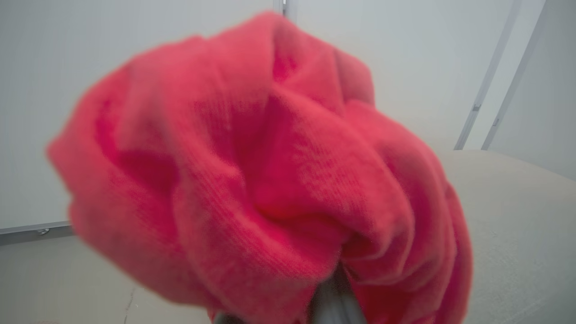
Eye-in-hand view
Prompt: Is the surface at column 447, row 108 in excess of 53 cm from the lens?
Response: yes

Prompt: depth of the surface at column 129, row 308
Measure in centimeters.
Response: 51.9 cm

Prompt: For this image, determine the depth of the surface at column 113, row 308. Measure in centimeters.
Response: 51.6 cm

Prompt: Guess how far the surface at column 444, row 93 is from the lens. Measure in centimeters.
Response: 91.1 cm

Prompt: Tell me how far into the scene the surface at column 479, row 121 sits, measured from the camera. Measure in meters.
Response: 1.004 m

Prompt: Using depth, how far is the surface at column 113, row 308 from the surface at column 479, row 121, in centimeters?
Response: 150.2 cm

